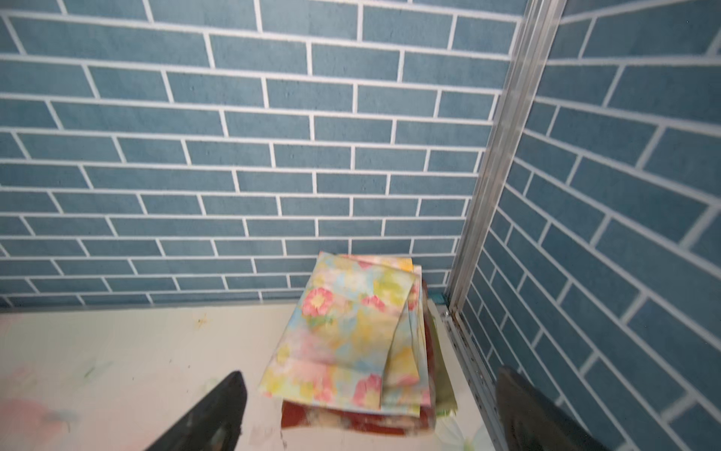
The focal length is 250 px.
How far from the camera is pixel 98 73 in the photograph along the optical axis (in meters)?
0.331

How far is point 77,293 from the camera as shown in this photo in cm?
50.7

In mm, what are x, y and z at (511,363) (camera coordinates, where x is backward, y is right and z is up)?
(-425, 242, -201)

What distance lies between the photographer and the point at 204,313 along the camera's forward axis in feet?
1.562

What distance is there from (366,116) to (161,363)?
1.574ft

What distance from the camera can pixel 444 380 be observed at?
40.3 centimetres

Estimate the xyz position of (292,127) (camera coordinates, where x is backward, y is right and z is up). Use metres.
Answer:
(-0.387, -0.112, 0.153)

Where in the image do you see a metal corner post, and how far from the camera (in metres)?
(495, 187), 0.433 metres

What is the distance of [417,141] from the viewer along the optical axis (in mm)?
417

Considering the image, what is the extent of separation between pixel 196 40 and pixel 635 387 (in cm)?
60.8

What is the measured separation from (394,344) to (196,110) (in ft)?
1.360

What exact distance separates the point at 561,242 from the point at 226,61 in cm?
48.7

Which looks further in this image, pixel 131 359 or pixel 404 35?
pixel 131 359

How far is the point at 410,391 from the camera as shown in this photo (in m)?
0.306

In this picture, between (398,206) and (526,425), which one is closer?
(526,425)

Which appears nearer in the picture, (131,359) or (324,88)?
(324,88)

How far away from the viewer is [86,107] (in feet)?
1.146

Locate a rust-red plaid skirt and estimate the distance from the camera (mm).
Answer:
(351, 423), 351 mm

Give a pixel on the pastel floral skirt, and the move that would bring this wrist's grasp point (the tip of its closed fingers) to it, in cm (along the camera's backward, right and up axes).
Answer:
(351, 331), offset (-25.6, -1.9, -7.4)

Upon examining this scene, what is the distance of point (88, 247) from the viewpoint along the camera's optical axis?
0.458 m
